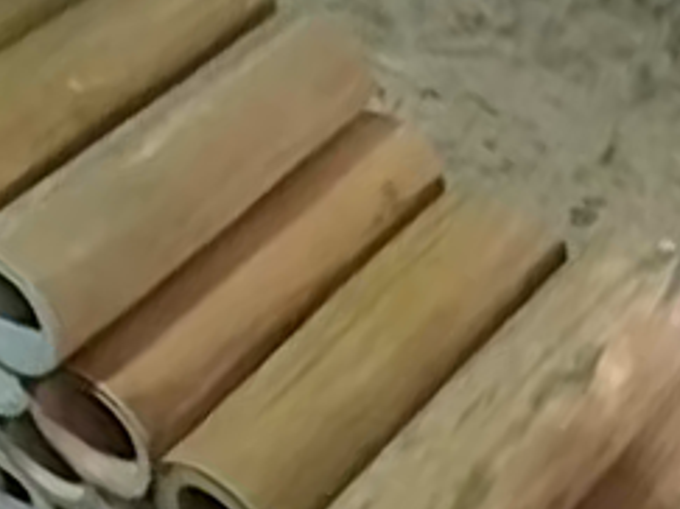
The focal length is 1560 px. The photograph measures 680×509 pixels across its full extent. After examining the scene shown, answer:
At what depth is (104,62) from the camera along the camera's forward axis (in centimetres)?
55.2

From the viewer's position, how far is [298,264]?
1.835ft

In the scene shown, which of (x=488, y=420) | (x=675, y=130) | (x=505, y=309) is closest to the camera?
(x=488, y=420)

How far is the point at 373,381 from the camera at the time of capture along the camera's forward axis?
52.7 cm

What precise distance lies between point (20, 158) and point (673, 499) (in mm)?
255

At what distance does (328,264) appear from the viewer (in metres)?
0.568

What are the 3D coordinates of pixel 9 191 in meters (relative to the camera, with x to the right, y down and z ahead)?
(-0.110, -0.021, 0.512)

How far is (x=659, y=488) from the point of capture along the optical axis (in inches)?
21.88

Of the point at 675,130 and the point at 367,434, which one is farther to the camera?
the point at 675,130

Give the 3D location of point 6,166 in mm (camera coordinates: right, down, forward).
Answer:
(-112, -29, 515)

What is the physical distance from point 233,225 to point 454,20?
40.9 centimetres

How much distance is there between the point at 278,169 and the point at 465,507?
14.7cm

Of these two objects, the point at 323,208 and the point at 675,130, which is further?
the point at 675,130

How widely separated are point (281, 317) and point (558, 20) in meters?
0.443

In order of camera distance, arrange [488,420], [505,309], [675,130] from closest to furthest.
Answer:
[488,420] < [505,309] < [675,130]

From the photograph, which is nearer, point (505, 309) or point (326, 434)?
point (326, 434)

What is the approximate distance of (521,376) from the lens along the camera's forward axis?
1.694 ft

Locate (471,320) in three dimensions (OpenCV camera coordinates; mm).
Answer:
(46, 23, 554)

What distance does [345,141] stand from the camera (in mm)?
592

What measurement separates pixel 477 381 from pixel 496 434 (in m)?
0.024

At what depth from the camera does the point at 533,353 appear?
0.527m

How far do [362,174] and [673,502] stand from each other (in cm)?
16.0

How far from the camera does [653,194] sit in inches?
32.70
